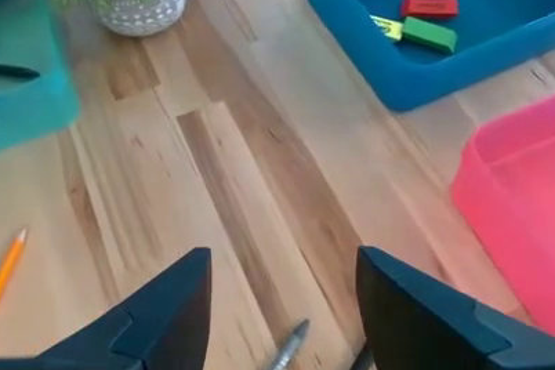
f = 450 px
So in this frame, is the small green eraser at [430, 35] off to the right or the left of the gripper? right
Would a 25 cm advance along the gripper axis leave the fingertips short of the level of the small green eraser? Yes.
